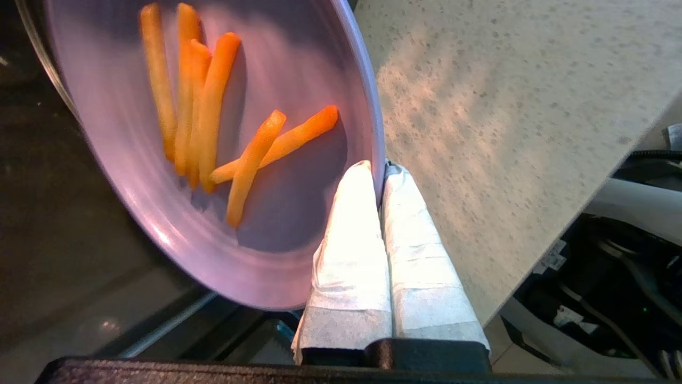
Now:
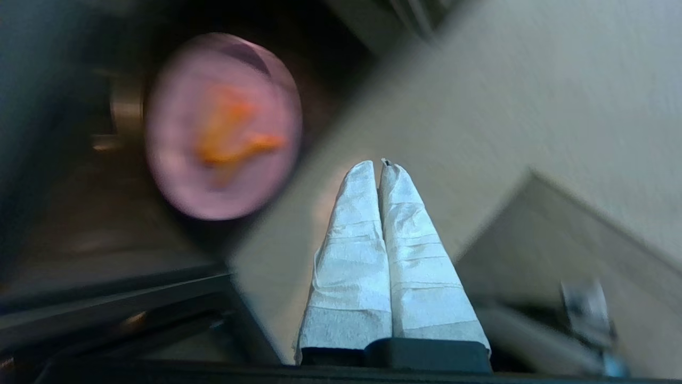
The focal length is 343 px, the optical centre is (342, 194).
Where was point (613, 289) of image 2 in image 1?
out of view
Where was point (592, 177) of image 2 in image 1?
out of view
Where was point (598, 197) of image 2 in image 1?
out of view
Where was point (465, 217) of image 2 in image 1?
[616, 88]
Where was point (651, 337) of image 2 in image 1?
out of view
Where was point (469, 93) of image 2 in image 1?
out of view
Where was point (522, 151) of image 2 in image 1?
out of view
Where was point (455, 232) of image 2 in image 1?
[598, 120]
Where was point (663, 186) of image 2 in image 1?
out of view
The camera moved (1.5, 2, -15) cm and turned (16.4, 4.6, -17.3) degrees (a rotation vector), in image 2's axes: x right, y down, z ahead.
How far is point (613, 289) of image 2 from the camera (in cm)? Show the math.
In image 1: out of view, so can't triangulate
Depth ≈ 31.2 cm
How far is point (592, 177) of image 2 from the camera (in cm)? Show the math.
In image 1: out of view, so can't triangulate
Depth ≈ 31.9 cm
